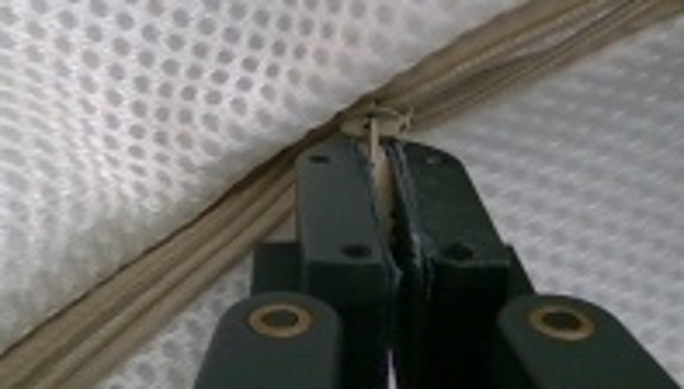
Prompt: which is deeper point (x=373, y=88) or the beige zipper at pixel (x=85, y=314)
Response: I think point (x=373, y=88).

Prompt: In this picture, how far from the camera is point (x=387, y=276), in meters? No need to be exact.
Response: That's 0.08 meters.

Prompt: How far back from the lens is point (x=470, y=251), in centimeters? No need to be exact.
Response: That's 8 centimeters.

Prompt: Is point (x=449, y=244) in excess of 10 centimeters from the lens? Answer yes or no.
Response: No.

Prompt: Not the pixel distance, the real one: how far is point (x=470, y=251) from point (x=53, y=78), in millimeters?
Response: I get 62 millimeters.

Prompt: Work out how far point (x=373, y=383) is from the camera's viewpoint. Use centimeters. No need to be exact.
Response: It's 8 centimeters away.

